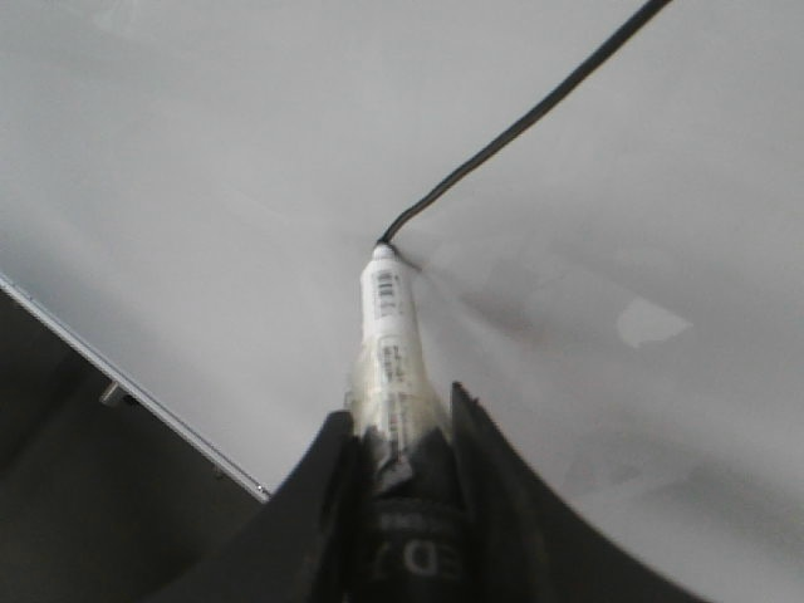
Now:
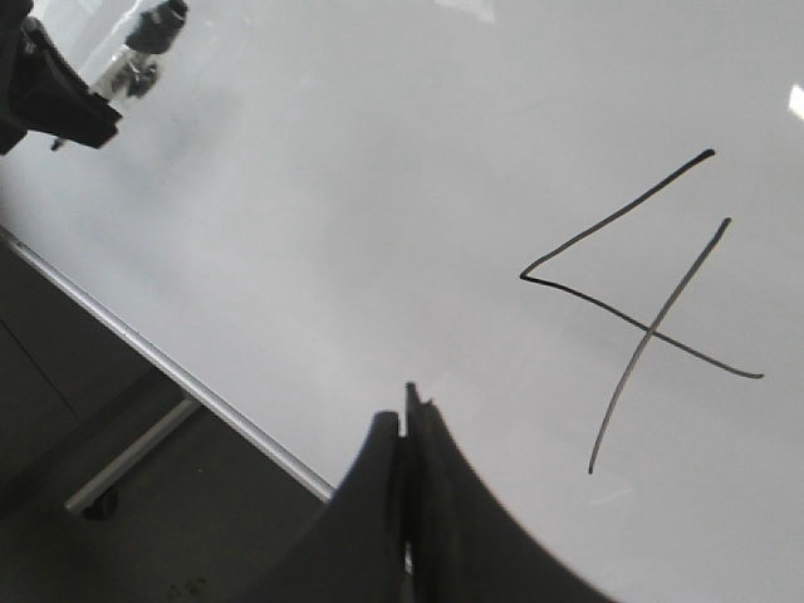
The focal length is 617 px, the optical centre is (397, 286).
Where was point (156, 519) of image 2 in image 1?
hidden
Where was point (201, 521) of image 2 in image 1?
hidden
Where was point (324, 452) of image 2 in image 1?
[223, 435]
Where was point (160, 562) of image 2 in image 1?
hidden
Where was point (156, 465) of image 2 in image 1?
hidden
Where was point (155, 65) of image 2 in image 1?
out of view
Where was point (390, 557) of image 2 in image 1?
on the gripper
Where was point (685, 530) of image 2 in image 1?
out of view
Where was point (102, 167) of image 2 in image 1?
out of view
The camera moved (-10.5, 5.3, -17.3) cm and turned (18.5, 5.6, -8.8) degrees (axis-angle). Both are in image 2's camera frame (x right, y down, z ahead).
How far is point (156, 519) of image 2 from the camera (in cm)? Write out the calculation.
In image 1: hidden, so can't triangulate
Depth by eye: about 121.9 cm
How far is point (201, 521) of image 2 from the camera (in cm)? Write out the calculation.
In image 1: hidden, so can't triangulate
Depth by eye: about 120.1 cm
